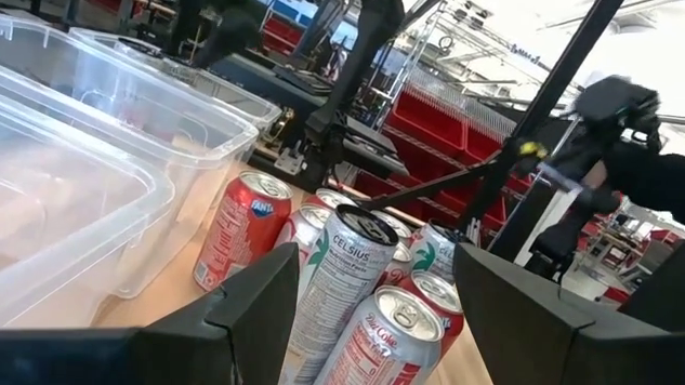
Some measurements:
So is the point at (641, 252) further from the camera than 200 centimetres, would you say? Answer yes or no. Yes
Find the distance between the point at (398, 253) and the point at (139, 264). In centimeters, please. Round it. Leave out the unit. 23
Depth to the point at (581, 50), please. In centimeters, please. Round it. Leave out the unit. 66
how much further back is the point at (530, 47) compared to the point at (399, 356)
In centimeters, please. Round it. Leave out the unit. 253
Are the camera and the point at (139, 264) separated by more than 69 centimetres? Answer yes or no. No
